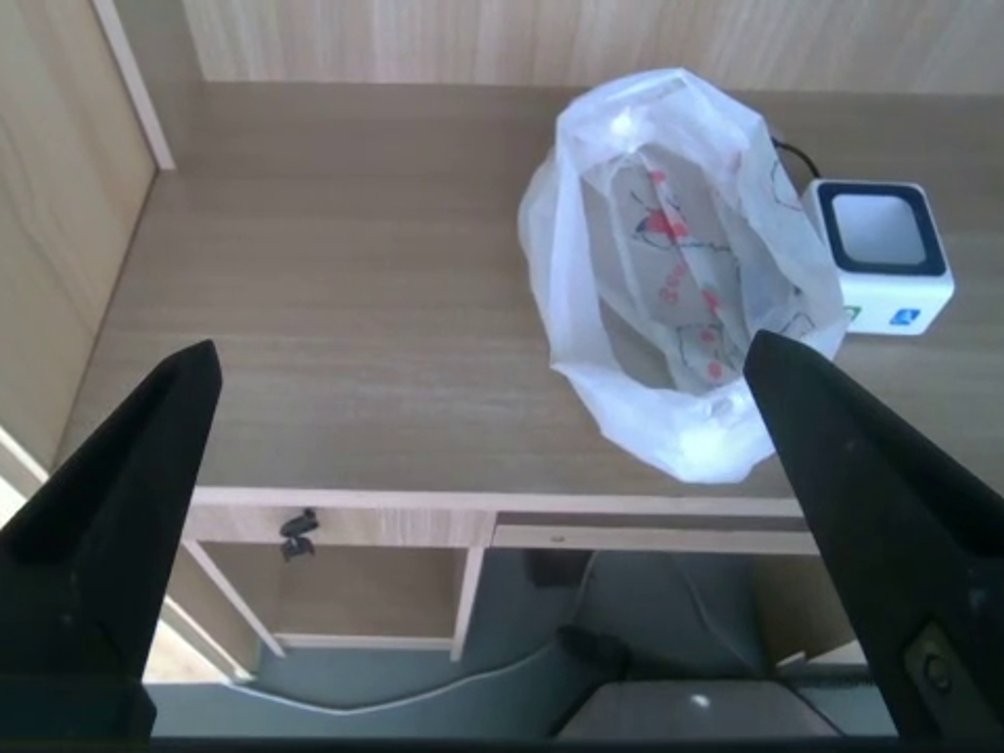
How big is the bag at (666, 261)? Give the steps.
Actual span: about 29.1 cm
Edges: (585, 95), (762, 456)
Span in the image = sqrt((762 - 585)^2 + (456 - 95)^2) = 402 px
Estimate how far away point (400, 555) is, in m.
1.048
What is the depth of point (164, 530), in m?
0.105
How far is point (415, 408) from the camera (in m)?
0.494
